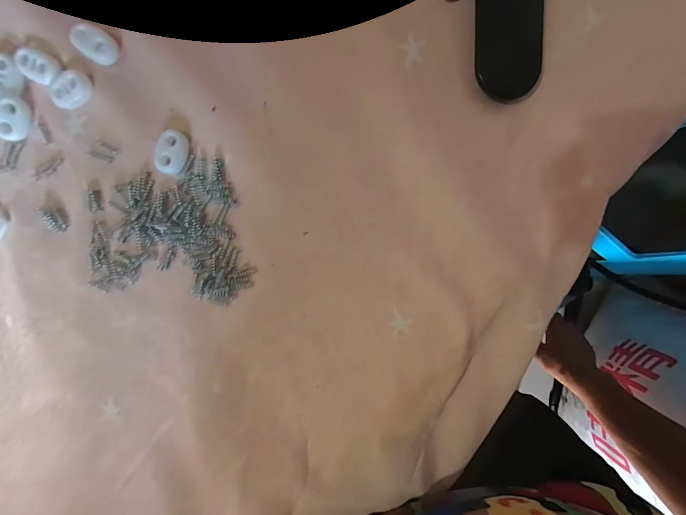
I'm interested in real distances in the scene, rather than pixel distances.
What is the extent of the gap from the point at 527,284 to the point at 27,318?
274 mm

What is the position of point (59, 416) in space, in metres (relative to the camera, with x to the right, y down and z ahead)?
(-0.156, 0.088, 0.171)

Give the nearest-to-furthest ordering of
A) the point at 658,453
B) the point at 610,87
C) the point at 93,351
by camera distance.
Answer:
the point at 610,87 → the point at 93,351 → the point at 658,453

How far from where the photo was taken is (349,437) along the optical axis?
0.171 m

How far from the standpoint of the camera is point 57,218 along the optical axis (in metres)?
0.167

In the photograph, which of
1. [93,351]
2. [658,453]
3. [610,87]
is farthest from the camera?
[658,453]

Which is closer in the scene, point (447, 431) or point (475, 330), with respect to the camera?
point (475, 330)

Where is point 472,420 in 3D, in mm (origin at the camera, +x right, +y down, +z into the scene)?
(81, 101, 193)

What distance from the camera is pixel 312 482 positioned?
172 millimetres

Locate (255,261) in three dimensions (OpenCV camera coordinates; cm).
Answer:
(-4.7, 0.2, 16.5)

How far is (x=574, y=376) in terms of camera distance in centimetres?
41.1

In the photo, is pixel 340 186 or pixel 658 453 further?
pixel 658 453

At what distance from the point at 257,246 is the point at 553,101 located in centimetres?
16.7

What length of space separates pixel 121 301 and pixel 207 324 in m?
0.050

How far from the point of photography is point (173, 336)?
16.8 cm

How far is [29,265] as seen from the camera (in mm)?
173

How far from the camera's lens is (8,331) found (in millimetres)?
173

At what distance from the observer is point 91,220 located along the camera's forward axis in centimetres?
16.7

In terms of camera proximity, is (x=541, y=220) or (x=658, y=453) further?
(x=658, y=453)

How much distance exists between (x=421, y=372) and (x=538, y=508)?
8.0 centimetres

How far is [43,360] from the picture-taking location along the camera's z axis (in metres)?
0.171

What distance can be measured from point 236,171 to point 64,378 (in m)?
0.150

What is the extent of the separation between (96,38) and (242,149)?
0.088 metres
